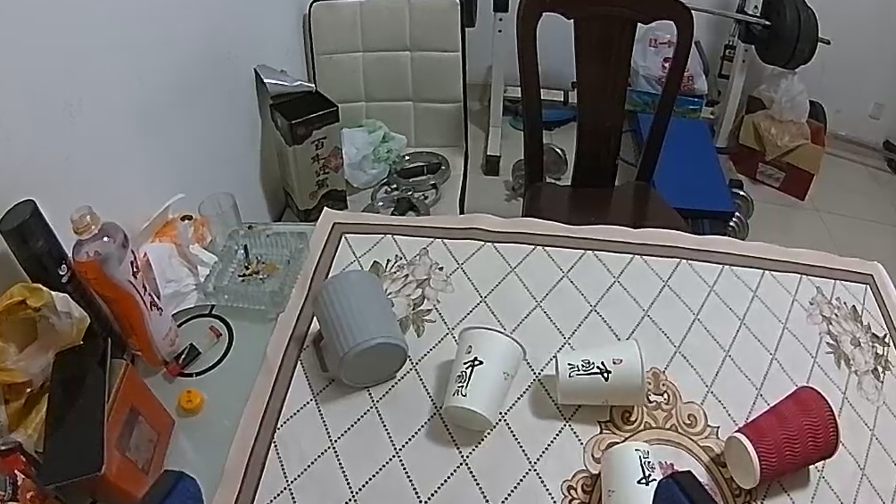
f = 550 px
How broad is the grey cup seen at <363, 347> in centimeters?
8.7

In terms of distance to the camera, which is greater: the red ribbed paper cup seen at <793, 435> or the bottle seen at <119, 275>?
bottle

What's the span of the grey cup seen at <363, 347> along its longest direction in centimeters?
12.6

